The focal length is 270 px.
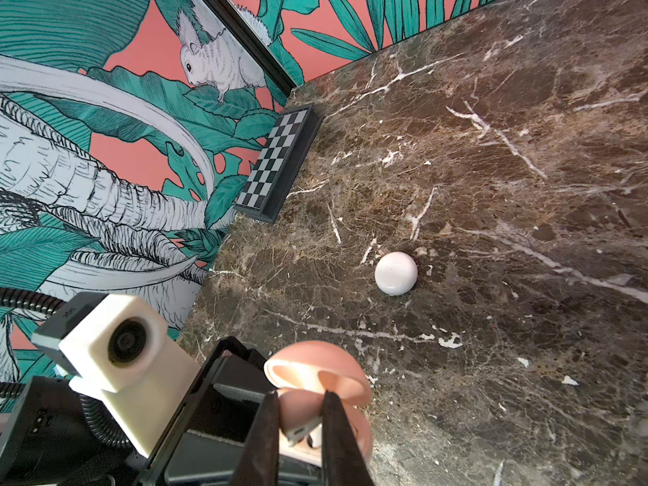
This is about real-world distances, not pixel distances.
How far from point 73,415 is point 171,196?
53.8cm

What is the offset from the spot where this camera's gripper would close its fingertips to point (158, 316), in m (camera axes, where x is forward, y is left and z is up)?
(0.037, 0.073, 0.018)

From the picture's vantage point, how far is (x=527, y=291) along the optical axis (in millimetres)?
265

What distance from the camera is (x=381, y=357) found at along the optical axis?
0.317 m

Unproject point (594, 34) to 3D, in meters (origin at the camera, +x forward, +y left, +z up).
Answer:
(0.328, -0.284, 0.208)

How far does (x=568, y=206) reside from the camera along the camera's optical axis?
275 mm

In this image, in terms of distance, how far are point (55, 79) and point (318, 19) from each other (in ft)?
1.704

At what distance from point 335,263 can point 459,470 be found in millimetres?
253

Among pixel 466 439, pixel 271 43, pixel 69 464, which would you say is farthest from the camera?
pixel 271 43

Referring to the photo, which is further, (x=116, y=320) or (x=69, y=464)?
(x=69, y=464)

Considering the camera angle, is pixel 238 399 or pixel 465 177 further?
pixel 465 177

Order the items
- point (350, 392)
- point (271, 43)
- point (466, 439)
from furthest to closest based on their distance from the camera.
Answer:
point (271, 43) > point (466, 439) > point (350, 392)

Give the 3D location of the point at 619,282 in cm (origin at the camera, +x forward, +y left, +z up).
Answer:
(23.5, -22.7, -2.9)

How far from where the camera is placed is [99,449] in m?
0.163

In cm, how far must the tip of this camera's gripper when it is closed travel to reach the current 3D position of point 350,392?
2.7

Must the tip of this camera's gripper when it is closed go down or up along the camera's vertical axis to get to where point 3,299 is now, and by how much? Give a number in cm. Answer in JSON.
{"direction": "up", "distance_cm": 2.4}

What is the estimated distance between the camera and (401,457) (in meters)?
0.265

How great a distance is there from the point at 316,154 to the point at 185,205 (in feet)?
1.122

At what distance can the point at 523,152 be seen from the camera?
31.9 centimetres

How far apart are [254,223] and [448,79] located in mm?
423

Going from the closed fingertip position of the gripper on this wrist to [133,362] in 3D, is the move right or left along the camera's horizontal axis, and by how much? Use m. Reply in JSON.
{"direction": "left", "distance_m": 0.080}

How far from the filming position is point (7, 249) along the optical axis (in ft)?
1.405

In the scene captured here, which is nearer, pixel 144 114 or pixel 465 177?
pixel 465 177

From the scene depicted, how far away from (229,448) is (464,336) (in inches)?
9.40

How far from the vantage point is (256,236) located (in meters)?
0.577

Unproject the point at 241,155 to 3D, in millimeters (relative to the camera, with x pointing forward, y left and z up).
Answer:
(729, 227, 222)

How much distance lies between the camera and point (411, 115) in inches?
17.46
